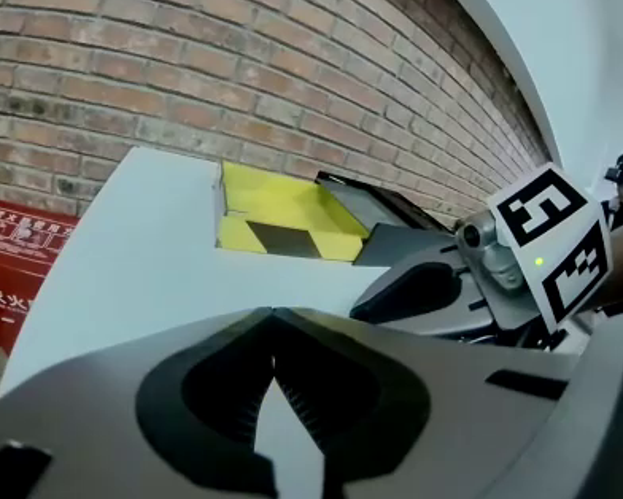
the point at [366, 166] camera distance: 699 mm
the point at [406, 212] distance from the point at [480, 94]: 736 mm
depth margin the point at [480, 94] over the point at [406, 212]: 253 mm
